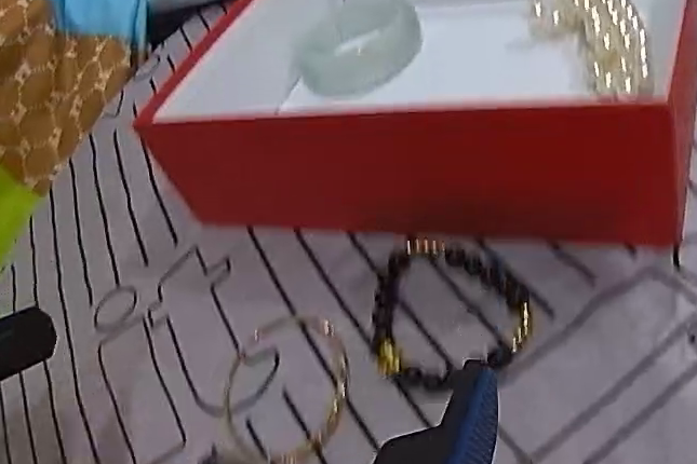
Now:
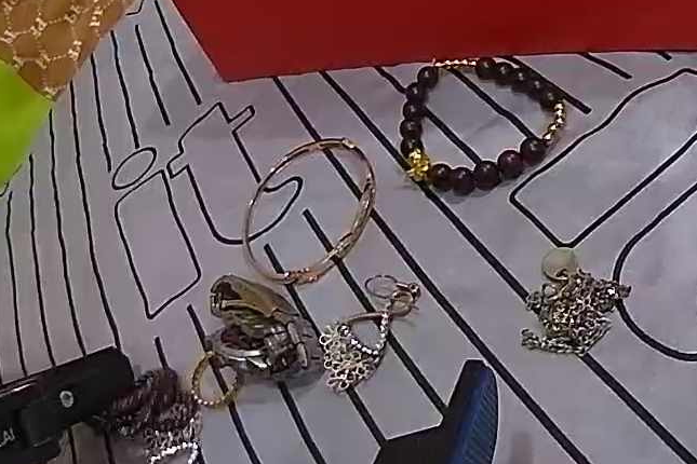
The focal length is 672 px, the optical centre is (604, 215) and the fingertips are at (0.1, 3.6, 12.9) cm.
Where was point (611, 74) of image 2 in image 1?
[577, 274]
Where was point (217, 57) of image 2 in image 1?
[193, 200]
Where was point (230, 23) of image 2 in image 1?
[204, 176]
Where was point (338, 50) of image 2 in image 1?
[311, 211]
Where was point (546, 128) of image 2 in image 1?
[512, 332]
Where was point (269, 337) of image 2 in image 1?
out of view
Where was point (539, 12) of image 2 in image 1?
[509, 201]
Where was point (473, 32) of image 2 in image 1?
[444, 207]
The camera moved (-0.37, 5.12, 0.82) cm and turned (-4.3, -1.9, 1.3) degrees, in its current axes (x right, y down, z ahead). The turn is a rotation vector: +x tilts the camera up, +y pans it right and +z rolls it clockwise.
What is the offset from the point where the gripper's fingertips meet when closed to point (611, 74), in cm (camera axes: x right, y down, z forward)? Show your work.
Match in image 1: (577, 274)
Lens distortion: small
Without the rotation = (577, 274) rotated by (4.3, 1.9, -1.3) degrees = (600, 224)
Shift in y = 224 − 74 = 150 px
Pixels from centre = 224 − 215 = 9 px
Depth = (focal length × move down − pixels from centre × move ahead) ÷ shift = (672 × 5.12 − 9 × 0.82) ÷ 150 = (3440.64 − 7.38) ÷ 150 = 3433.26 ÷ 150 = 22.9 cm
Right of the camera = (x − centre x) × depth ÷ focal length = (611 − 604) × 22.9 ÷ 672 = 0.2 cm
Down from the camera = (y − centre y) × depth ÷ focal length = (74 − 215) × 22.9 ÷ 672 = -4.8 cm
Offset = (right, down, depth) − fingertips = (0.2, -4.8, 22.9) − (0.1, 3.6, 12.9) = (0.1, -8.4, 10.0) cm
Would the fingertips close on that exact spot? no
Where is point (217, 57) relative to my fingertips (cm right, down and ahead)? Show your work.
Match in image 1: (193, 200)
Lens distortion: too large to triangulate
Depth by eye ≈ 26.4 cm
Right of the camera ≈ -17.7 cm
Down from the camera ≈ -7.2 cm
Offset = (right, down, depth) − fingertips = (-17.7, -7.2, 26.4) − (0.1, 3.6, 12.9) = (-17.8, -10.8, 13.5) cm
Would the fingertips close on that exact spot? no
